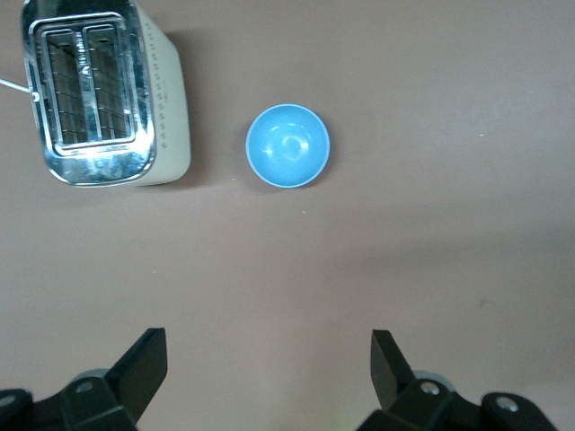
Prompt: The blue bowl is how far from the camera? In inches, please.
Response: 24 inches.

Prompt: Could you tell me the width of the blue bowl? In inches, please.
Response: 5 inches.

